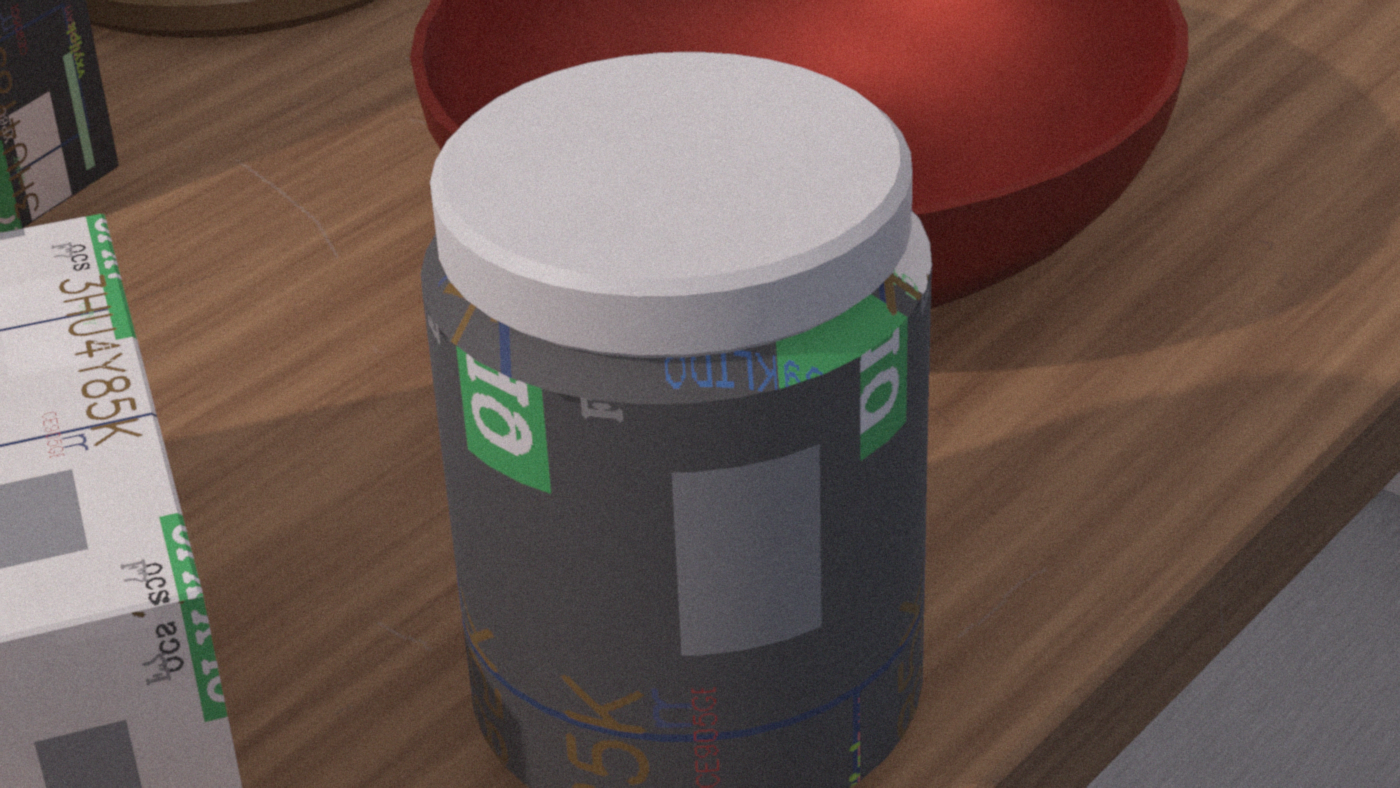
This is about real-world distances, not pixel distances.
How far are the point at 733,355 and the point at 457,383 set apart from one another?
5.0cm

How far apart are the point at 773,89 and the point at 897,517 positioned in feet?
0.257

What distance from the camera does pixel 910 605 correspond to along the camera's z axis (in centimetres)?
43.7

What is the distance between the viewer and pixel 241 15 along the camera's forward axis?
2.340 feet

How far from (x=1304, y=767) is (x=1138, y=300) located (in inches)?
35.31

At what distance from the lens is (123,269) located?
0.613 meters

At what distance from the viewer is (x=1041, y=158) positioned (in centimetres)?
61.7

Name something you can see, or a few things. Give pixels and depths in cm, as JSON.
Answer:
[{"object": "jar", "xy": [684, 423], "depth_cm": 38.1}]

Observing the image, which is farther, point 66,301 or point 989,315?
point 989,315

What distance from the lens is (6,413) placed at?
17.21 inches

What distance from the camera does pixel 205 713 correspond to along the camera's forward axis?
0.407m

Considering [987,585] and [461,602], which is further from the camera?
[987,585]

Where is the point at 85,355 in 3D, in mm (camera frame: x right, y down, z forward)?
(-116, -7, 452)

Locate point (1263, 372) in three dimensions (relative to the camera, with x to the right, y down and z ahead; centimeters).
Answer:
(13.1, -0.5, 55.6)

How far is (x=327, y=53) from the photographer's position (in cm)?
71.0

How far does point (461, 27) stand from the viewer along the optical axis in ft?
2.021

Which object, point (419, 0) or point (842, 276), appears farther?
point (419, 0)

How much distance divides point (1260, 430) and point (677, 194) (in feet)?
0.650
